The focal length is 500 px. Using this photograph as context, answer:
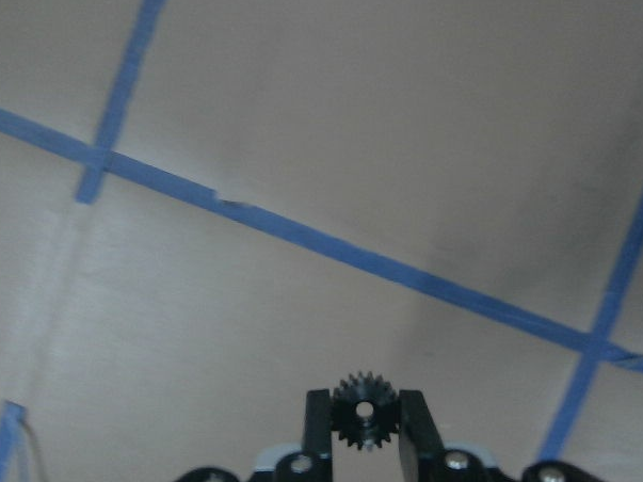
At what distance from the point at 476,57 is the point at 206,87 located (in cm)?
12.1

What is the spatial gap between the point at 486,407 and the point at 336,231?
0.11m

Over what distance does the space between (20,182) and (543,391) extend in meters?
0.26

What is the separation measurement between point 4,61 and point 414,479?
0.24 m

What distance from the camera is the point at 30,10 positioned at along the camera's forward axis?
0.22 metres

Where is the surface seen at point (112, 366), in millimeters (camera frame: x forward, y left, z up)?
(233, 98, -59)

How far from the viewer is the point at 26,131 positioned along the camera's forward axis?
0.739ft

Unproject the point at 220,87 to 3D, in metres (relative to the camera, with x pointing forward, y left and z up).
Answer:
(0.223, 0.045, 0.069)

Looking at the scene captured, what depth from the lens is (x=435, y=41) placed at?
22.1cm

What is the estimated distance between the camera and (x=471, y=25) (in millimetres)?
220

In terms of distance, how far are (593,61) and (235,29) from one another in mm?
161

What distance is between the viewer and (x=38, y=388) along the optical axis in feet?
0.77

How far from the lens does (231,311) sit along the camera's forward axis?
231mm

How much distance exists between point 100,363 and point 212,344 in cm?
5.3

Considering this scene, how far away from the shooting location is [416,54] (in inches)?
8.71

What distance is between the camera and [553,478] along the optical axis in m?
0.10

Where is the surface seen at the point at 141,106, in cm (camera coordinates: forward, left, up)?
(22.4, 8.1, 6.1)

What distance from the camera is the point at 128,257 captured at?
0.752 ft
